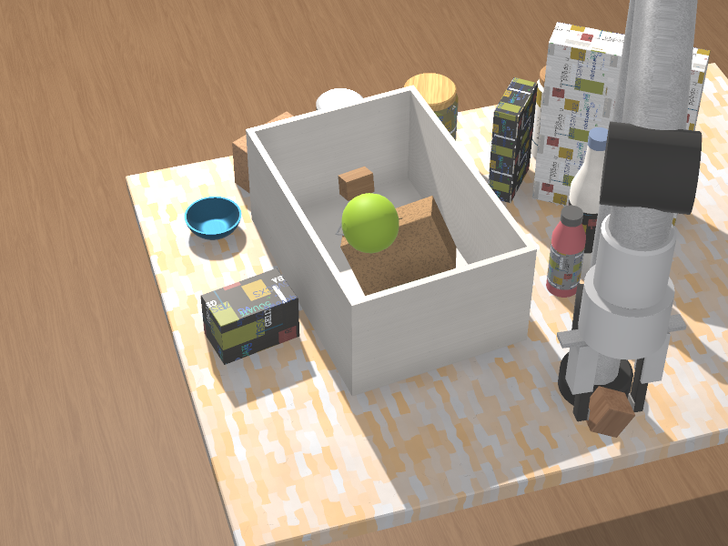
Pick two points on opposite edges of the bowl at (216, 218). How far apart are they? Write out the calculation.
True span ≈ 8.1 cm
Endpoints: (185, 218), (240, 218)
Span in the image = 240 - 185 = 55 px
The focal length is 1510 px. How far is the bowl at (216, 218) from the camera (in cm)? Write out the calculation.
Depth = focal length * true span / span in the image = 1510 * 8.1 / 55 = 222.4 cm
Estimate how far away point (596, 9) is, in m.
3.761
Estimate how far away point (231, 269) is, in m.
2.171
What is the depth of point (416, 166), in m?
2.264
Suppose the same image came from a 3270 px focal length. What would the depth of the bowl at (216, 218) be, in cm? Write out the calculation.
Depth = focal length * true span / span in the image = 3270 * 8.1 / 55 = 481.6 cm
